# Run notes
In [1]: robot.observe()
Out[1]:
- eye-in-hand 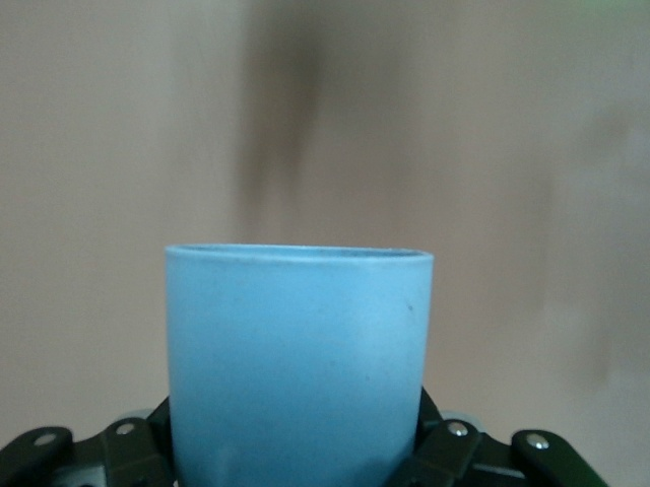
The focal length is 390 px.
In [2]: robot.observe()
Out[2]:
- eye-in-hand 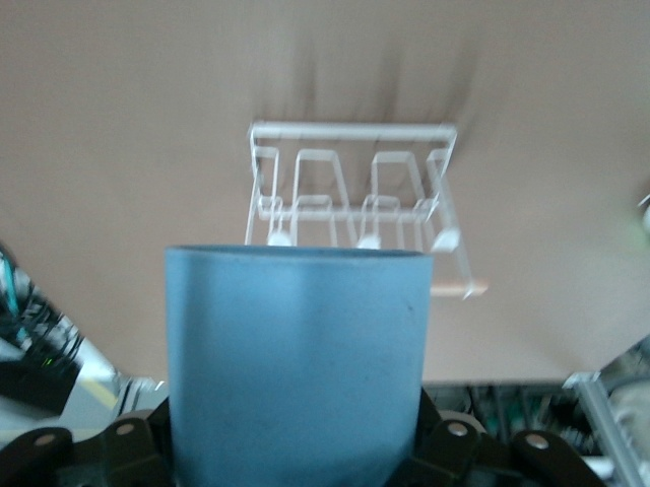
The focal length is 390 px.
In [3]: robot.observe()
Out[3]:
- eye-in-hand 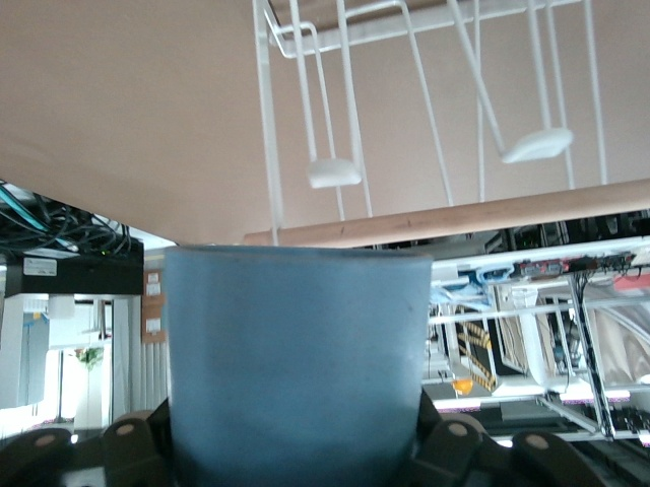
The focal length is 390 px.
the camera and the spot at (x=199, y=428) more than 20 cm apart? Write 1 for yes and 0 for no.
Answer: 0
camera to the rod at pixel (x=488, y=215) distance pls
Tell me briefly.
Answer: The rod at pixel (x=488, y=215) sits about 18.3 cm away.
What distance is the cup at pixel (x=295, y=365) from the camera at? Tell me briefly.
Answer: The camera is 8.4 cm from the cup at pixel (x=295, y=365).
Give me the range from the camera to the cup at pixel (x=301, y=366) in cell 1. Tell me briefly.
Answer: Looks like 8.8 cm.
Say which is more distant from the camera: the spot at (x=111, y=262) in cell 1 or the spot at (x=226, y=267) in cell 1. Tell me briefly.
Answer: The spot at (x=111, y=262) in cell 1 is more distant.
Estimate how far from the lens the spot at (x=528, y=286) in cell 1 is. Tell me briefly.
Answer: The depth is 51.2 cm.
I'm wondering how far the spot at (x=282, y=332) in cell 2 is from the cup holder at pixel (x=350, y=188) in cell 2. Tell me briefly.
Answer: My estimate is 43.1 cm.
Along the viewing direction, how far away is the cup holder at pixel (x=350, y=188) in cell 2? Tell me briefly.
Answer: Roughly 50.6 cm.
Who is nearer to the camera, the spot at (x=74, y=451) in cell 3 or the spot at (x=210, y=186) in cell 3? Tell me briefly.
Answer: Going with the spot at (x=74, y=451) in cell 3.
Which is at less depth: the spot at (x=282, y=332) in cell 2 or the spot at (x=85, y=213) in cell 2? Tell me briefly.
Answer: I'd say the spot at (x=282, y=332) in cell 2.
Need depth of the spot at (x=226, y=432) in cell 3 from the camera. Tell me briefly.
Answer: Its depth is about 8.7 cm.
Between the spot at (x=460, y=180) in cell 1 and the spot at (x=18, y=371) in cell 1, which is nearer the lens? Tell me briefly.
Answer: Pretty sure it's the spot at (x=18, y=371) in cell 1.
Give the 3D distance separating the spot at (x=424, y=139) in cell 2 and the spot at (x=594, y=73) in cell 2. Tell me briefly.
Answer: 17.8 cm or so.
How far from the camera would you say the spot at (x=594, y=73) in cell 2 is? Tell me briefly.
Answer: Depth: 39.8 cm.
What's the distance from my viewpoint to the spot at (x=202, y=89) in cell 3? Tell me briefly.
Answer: I'd estimate 34.9 cm.
